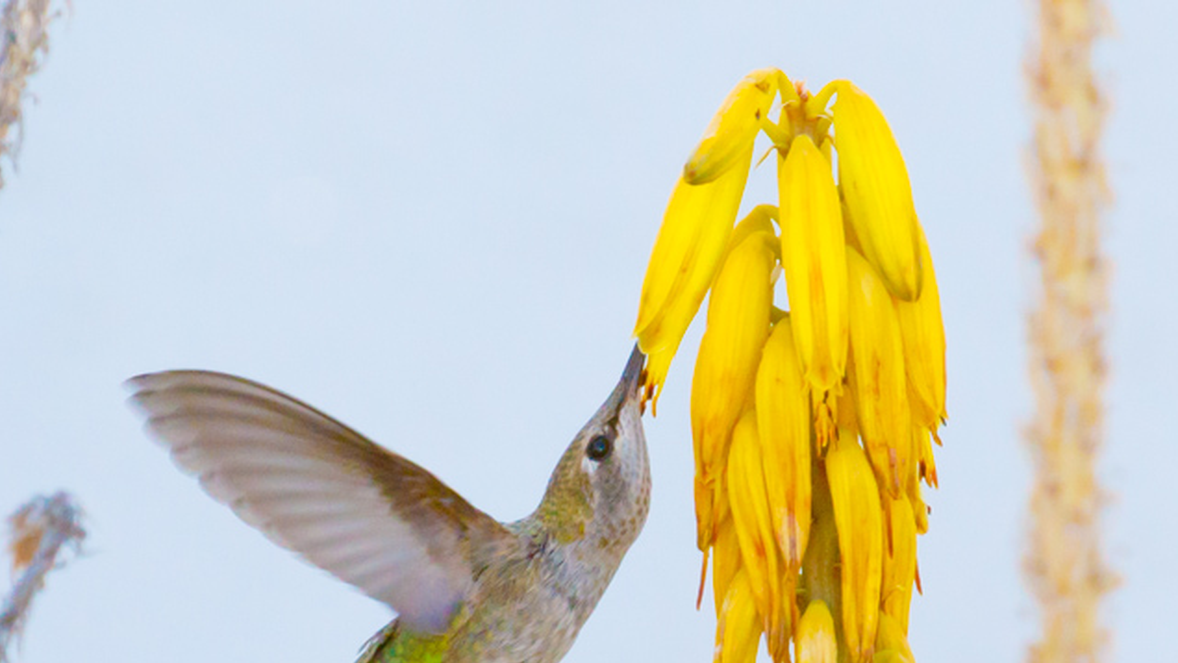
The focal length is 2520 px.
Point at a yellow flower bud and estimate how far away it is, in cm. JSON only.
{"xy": [728, 362], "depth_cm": 32.5}
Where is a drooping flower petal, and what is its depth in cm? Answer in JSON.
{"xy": [784, 443], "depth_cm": 32.0}
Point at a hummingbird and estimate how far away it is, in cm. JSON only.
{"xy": [412, 565], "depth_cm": 39.6}
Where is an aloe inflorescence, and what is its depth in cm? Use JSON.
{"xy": [812, 499], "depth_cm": 32.9}
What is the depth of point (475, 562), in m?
0.40
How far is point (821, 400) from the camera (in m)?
0.32
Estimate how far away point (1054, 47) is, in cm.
48.1
